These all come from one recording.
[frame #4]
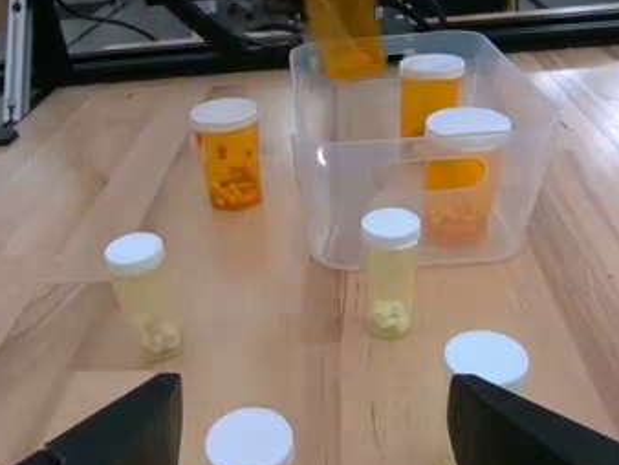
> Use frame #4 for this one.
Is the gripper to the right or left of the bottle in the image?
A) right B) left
A
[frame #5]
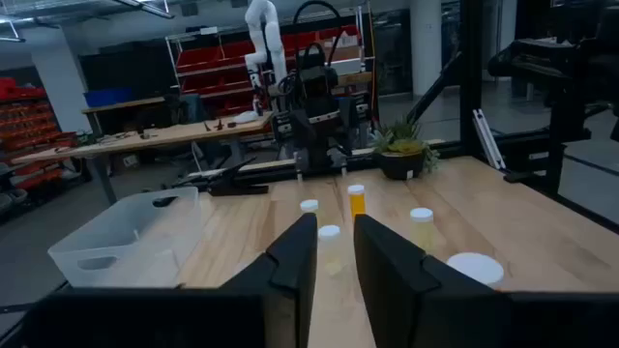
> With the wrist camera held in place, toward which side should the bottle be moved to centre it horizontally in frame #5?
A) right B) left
B
